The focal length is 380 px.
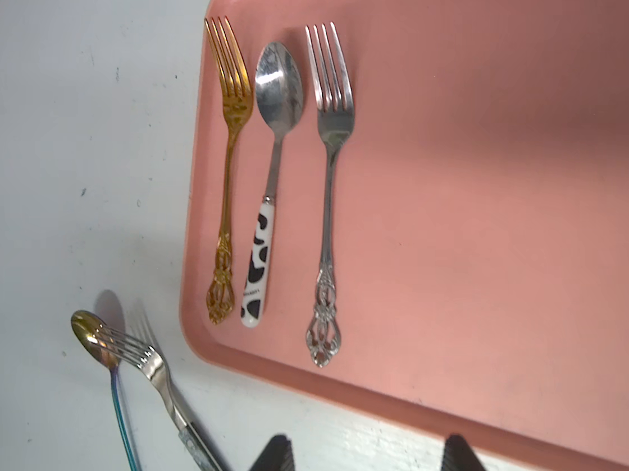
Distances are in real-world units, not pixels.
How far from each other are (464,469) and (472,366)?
0.502 ft

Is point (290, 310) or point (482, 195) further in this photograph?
point (290, 310)

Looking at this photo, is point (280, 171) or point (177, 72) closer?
point (280, 171)

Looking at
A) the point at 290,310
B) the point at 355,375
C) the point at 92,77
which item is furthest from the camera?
the point at 92,77

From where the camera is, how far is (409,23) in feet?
0.762

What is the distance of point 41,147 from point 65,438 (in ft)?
0.862

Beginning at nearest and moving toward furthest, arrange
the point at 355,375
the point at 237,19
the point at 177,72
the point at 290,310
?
the point at 355,375
the point at 290,310
the point at 237,19
the point at 177,72

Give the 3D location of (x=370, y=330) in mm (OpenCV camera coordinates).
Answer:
(39, 58, 244)

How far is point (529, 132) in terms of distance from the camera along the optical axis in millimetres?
199

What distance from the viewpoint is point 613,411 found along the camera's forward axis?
7.08 inches

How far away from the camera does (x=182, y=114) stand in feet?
1.065

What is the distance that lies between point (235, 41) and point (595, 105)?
0.752ft

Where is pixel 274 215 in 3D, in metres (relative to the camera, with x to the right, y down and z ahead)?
(-0.026, -0.014, 0.279)

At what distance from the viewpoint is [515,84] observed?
0.203 metres

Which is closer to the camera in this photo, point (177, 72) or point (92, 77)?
point (177, 72)

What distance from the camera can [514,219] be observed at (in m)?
0.203

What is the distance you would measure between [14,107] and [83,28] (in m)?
0.119

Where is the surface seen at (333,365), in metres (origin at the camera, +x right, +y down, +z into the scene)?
(0.015, 0.083, 0.258)

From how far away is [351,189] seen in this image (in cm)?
25.1

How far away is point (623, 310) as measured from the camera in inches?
7.00

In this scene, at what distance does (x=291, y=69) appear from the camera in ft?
0.844

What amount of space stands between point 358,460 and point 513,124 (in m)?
0.222

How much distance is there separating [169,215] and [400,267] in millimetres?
200
